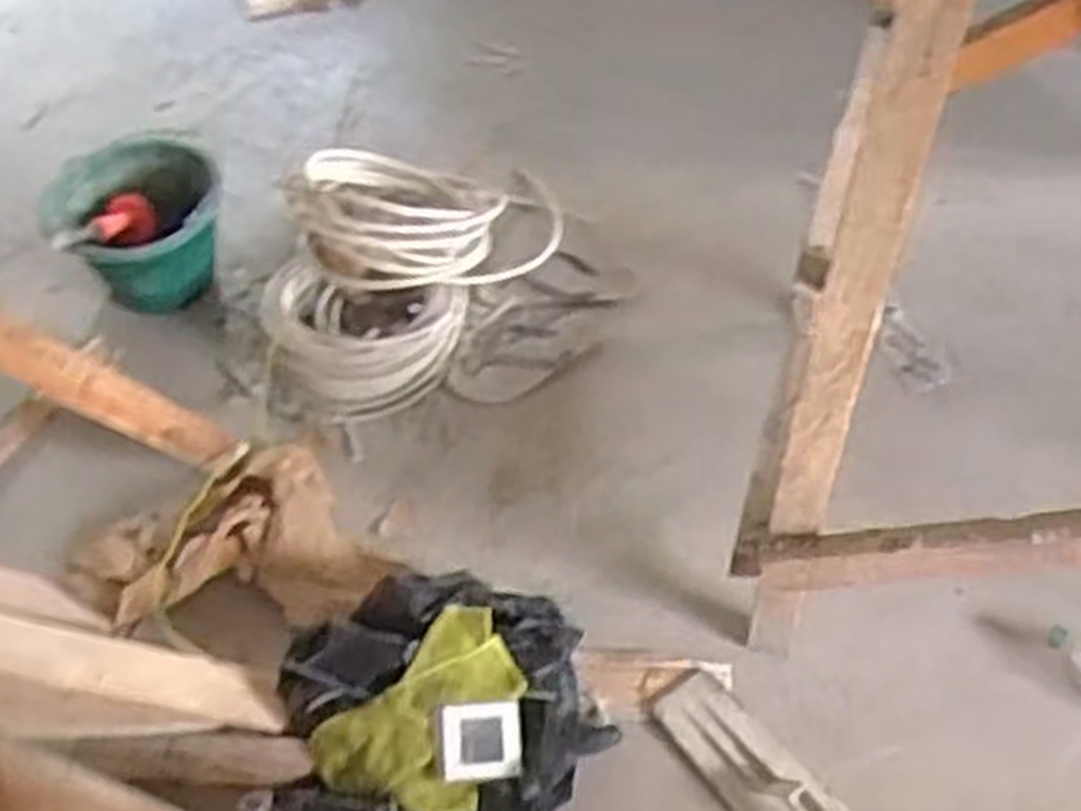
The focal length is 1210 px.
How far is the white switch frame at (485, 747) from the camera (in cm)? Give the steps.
Edge pixels: (438, 741), (522, 741)
Real span ≈ 9.8 cm
Span in the image = 522 - 438 = 84 px
Depth = focal length × real span / span in the image = 1210 × 9.8 / 84 = 141.2 cm
